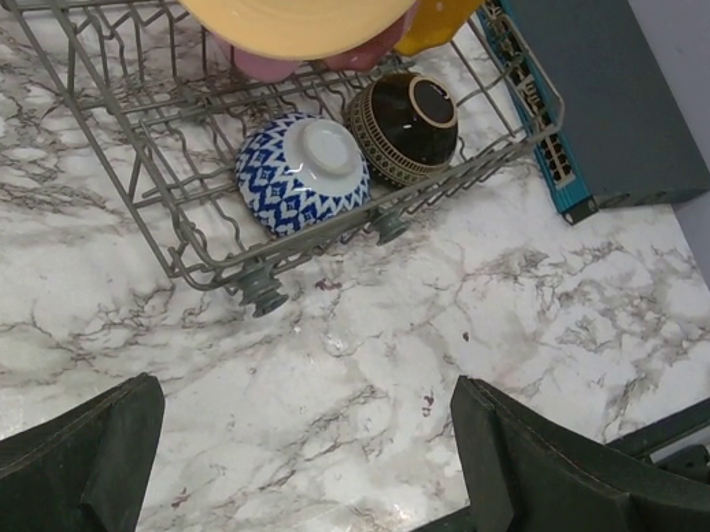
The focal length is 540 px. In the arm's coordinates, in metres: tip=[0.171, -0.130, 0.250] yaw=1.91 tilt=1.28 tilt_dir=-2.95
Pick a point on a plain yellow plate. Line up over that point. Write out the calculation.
Plain yellow plate: pixel (276, 22)
Where the gripper would land: (162, 473)
Offset right in the image ≈ 0.012 m
Offset up in the image ≈ 0.239 m
Image right, in the arm's axes = (cos(yaw), sin(yaw)) = (cos(1.91), sin(1.91)) = (-0.333, 0.943)
Image up, in the arm's axes = (-sin(yaw), cos(yaw)) = (-0.943, -0.333)
Move = offset right × image right + offset up × image up = 0.012 × (-0.333, 0.943) + 0.239 × (-0.943, -0.333) = (-0.229, -0.068) m
Goal = tip + move = (0.171, -0.130) + (-0.229, -0.068) = (-0.058, -0.198) m
Distance to move = √((-0.229)² + (-0.068)²) = 0.239 m
Lined up already (within 0.02 m)? 0.239 ≥ 0.02, so no
